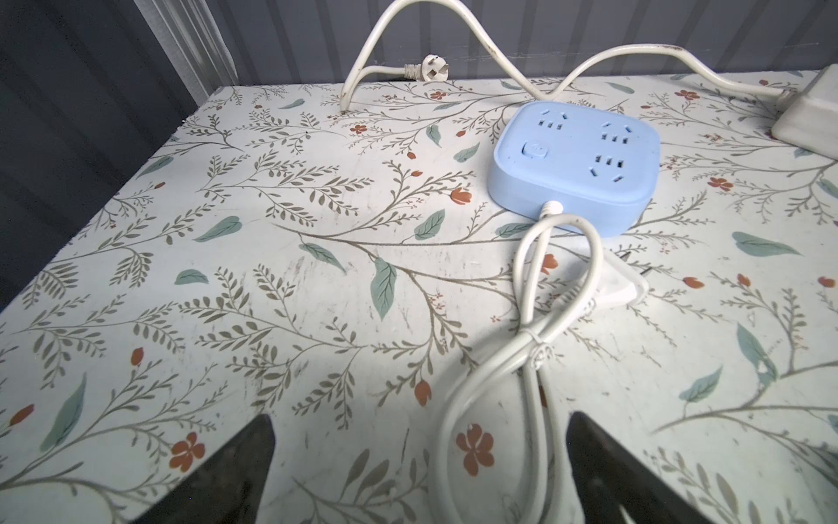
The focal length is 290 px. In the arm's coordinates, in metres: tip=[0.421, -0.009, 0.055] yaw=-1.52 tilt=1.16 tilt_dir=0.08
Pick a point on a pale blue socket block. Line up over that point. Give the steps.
Pale blue socket block: pixel (577, 167)
Spot straight below the gripper: (423, 455)
Gap right in the image ≈ 0.100 m
Gap up in the image ≈ 0.136 m
Image right, in the arm's axes = (cos(yaw), sin(yaw)) = (cos(-1.52), sin(-1.52)) = (0.051, -0.999)
Image up, in the arm's axes = (-sin(yaw), cos(yaw)) = (0.999, 0.051)
Move = gap right × image right + gap up × image up = 0.100 × (0.051, -0.999) + 0.136 × (0.999, 0.051) = (0.141, -0.093) m
Goal = tip + move = (0.421, -0.009) + (0.141, -0.093) = (0.562, -0.102) m
Length of the move = √(0.141² + (-0.093)²) = 0.169 m
Lined up already (within 0.02 m)? 0.169 ≥ 0.02, so no
